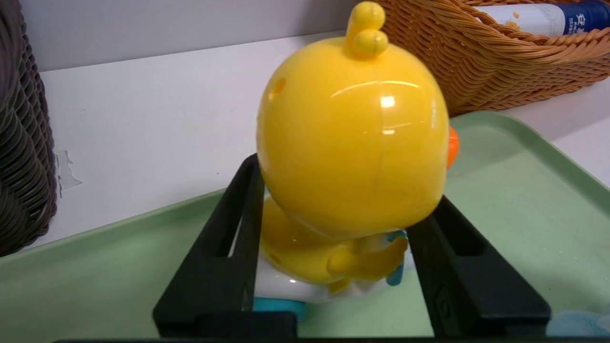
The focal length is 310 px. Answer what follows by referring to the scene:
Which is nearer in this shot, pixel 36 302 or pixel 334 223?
pixel 334 223

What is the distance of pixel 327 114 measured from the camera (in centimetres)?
7.3

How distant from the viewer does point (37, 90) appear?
17.3cm

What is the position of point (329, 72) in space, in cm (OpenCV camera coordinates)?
(0.6, -2.5, 7.7)

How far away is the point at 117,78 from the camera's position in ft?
0.790

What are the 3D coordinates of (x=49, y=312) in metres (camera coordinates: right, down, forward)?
(-0.113, 0.062, 0.134)

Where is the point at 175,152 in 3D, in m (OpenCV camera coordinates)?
(-0.085, -0.014, 0.202)

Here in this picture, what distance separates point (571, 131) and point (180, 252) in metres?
0.322

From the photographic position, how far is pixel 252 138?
0.217m

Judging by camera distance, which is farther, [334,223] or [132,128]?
[132,128]

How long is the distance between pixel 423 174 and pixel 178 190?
150 mm

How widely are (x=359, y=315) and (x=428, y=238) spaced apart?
72 mm

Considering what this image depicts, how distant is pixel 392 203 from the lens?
7.7 centimetres

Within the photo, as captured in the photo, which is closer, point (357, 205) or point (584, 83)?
point (357, 205)

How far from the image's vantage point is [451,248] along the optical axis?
8.6 centimetres

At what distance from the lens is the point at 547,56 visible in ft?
0.543

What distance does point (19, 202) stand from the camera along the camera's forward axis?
0.127 metres

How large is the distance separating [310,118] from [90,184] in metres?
0.165

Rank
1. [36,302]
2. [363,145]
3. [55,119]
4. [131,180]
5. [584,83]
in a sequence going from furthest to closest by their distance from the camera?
1. [584,83]
2. [55,119]
3. [131,180]
4. [36,302]
5. [363,145]

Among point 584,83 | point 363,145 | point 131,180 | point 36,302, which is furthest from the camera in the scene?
point 584,83

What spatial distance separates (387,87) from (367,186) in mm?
24

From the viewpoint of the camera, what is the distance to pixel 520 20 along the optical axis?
0.824 feet

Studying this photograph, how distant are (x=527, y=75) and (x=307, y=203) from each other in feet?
0.634
